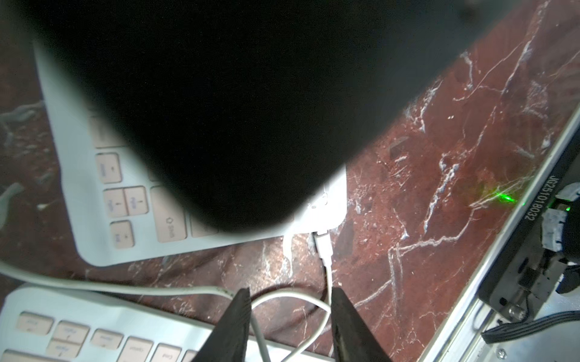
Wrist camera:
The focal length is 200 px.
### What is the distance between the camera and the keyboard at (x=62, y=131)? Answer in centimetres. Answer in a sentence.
Its depth is about 9.8 cm.

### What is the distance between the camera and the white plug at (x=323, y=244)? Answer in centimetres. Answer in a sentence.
Its depth is about 14.1 cm.

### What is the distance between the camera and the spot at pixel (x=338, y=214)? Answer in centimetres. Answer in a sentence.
Its depth is about 13.5 cm.

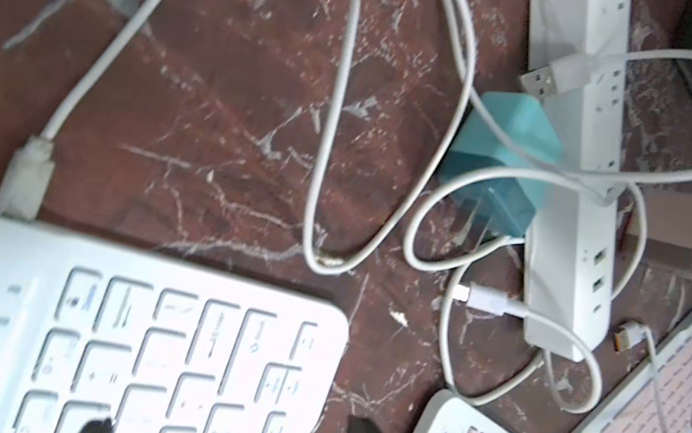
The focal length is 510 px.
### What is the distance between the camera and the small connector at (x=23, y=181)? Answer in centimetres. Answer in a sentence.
Its depth is about 11.1 cm.

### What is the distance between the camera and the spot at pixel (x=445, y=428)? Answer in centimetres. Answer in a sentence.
Its depth is about 27.3 cm.

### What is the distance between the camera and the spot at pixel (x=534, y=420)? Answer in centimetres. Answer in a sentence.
Its depth is about 35.9 cm.

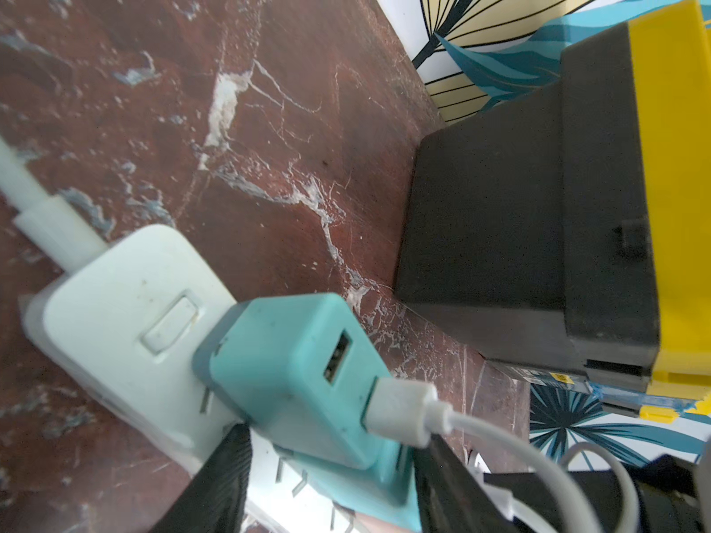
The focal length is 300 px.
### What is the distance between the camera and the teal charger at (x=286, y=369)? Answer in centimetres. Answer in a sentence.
Its depth is about 6.3 cm.

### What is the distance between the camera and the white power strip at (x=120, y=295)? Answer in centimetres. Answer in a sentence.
Its depth is about 6.6 cm.

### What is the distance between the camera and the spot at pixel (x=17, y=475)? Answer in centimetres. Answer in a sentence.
Its depth is about 7.4 cm.

